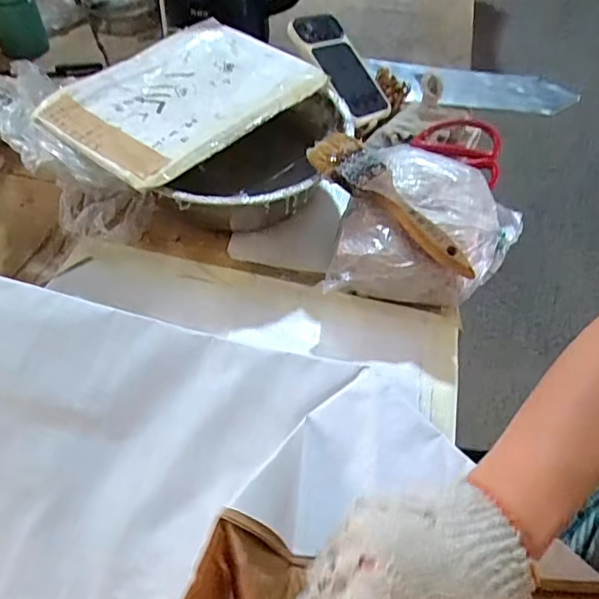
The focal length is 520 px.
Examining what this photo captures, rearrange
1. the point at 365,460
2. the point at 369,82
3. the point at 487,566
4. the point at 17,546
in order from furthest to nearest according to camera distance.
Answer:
the point at 369,82 > the point at 365,460 > the point at 17,546 > the point at 487,566

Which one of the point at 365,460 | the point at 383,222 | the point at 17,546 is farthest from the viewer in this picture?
the point at 383,222

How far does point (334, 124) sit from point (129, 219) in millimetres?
233

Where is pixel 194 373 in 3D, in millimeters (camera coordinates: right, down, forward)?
(-79, 55, 389)

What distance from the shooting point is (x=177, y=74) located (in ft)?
1.747

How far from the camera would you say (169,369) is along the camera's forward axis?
384 mm

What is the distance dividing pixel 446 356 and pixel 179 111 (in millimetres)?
340

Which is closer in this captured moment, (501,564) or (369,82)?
(501,564)

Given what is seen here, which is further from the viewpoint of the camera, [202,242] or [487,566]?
[202,242]

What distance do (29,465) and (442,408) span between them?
0.973 feet

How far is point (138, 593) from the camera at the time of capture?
31.4 cm

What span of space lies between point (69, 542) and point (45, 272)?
262 millimetres

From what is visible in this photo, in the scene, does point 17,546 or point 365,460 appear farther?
point 365,460

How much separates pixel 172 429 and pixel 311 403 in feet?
0.343

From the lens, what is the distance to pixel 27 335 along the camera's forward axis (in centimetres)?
35.2

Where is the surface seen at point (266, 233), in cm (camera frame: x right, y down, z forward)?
(-3.3, -6.6, 51.2)

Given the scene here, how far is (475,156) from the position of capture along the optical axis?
1.866 ft

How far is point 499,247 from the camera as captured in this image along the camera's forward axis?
0.463m

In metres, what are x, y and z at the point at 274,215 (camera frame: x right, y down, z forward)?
(-0.023, -0.079, 0.490)

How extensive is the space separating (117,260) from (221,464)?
233mm

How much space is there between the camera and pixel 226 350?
1.314 feet

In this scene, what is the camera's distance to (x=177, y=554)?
33.0 cm

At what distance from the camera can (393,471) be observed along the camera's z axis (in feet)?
1.199
